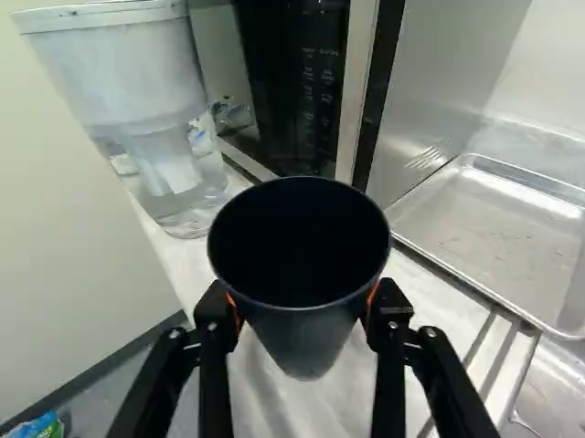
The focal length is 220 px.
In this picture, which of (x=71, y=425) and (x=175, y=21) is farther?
(x=71, y=425)

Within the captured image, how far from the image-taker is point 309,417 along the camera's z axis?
0.18 meters

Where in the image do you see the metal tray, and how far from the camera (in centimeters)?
(494,241), 30.6 centimeters

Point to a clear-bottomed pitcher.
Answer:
(137, 82)

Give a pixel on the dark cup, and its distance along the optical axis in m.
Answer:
(307,345), 0.114 m

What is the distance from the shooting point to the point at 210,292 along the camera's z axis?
0.14m

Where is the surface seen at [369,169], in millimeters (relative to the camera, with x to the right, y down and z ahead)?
(72, -61, 227)

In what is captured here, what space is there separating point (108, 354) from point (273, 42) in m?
1.33

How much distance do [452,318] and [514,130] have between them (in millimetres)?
400

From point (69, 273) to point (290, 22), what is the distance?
0.93 metres

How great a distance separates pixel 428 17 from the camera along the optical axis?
162mm

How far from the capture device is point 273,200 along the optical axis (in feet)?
0.47

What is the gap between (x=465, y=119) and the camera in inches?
14.06

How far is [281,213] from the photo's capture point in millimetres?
152

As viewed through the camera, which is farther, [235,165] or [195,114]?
[235,165]

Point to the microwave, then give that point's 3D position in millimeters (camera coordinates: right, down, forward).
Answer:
[307, 101], at (7, -122, 210)

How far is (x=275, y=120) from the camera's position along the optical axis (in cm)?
26.6

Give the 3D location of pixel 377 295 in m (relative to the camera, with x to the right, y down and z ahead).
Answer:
(0.045, 0.040, 0.128)

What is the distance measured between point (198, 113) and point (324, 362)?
26.9cm

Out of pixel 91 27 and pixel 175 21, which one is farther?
pixel 175 21

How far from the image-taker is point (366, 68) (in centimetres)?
15.2
